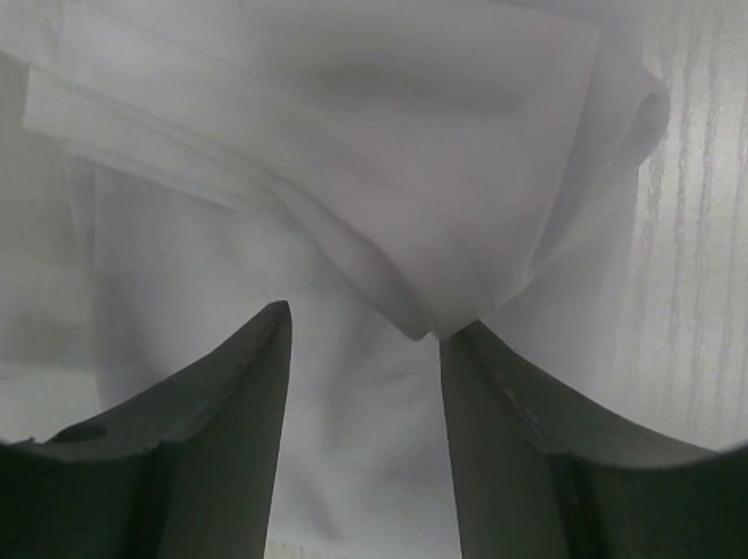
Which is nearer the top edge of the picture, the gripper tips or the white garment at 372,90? the white garment at 372,90
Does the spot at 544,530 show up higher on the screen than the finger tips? no
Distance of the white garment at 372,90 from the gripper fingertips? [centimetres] 5.5
